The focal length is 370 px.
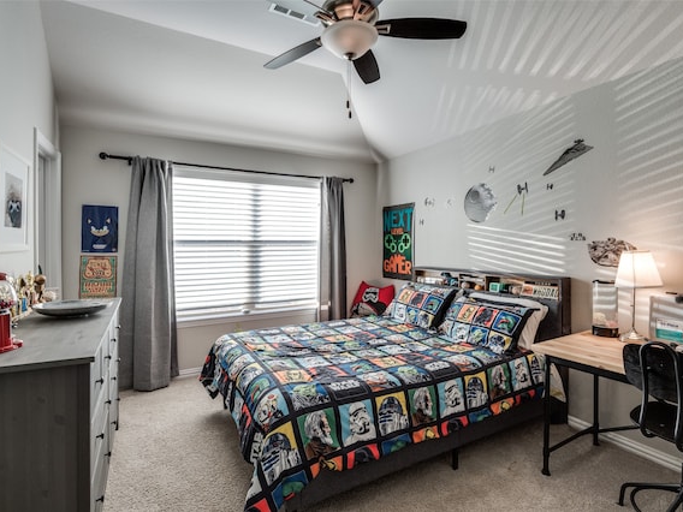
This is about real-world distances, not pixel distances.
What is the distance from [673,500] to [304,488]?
1.91 metres

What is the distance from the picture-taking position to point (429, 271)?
4.10m

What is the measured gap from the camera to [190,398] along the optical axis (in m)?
3.35

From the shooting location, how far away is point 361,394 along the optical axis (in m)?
2.02

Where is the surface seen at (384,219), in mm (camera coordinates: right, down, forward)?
(576, -496, 4931)

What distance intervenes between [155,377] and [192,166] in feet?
7.12

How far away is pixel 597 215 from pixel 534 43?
1.32m

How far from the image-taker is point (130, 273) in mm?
3548

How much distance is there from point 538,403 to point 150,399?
3.25 m

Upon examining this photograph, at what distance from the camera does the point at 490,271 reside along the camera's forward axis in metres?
3.49

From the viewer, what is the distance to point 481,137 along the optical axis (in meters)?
3.55

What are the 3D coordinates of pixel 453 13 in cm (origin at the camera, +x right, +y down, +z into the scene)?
(80, -173, 261)

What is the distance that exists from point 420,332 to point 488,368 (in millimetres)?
842

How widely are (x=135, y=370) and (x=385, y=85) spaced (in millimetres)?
3700

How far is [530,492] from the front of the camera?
2.08 metres

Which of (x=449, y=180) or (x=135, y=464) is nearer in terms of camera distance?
(x=135, y=464)

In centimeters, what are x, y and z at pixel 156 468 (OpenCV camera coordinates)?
(-117, 134, 231)

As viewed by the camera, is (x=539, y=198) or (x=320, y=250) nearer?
(x=539, y=198)

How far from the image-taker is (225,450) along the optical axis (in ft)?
8.24

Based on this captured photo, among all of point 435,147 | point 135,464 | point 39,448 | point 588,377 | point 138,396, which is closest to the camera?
point 39,448

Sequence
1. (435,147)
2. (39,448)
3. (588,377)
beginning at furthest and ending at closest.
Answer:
(435,147), (588,377), (39,448)

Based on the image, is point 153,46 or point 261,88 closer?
point 153,46

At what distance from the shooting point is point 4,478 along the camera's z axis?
4.09ft
